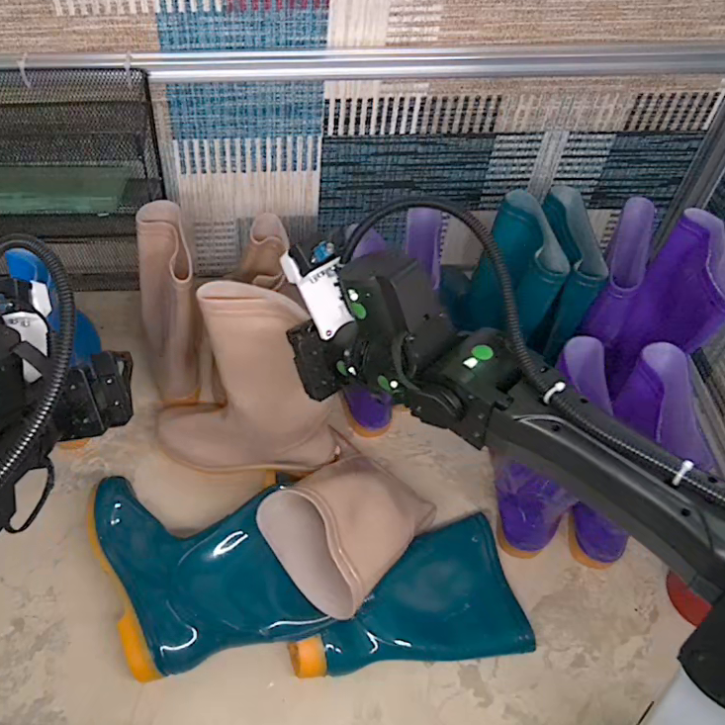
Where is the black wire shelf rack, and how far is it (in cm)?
(72, 164), 111.2 cm
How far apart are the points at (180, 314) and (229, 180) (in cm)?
31.1
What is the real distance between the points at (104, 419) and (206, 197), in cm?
58.6
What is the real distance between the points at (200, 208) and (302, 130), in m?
0.204
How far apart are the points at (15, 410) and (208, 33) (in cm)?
60.8
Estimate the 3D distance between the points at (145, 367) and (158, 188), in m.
0.261
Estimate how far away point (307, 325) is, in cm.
71.1
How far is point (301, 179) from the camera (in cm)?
113.0
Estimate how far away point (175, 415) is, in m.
0.980
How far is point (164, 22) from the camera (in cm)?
93.1
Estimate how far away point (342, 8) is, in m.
0.923
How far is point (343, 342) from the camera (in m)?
0.678
